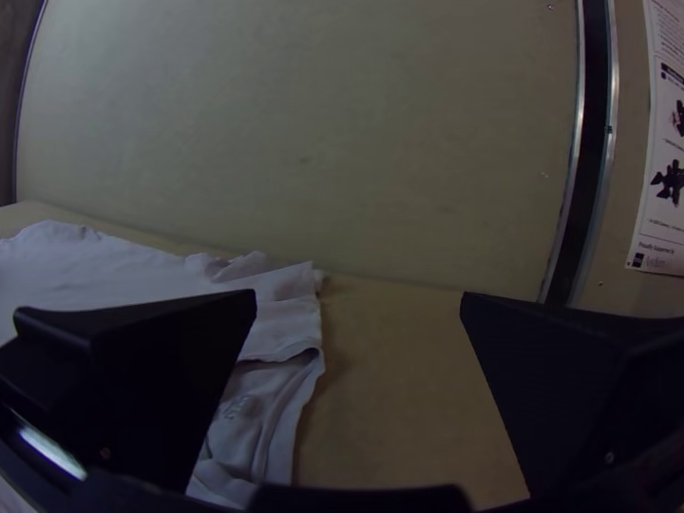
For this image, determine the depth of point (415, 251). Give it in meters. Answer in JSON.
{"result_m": 0.570}

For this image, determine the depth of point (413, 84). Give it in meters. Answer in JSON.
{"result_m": 0.491}

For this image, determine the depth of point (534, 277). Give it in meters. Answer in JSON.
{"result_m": 0.565}

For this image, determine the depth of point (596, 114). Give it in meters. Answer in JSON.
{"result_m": 0.456}

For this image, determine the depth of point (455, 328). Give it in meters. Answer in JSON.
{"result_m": 0.426}

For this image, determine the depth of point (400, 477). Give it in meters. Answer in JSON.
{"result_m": 0.195}

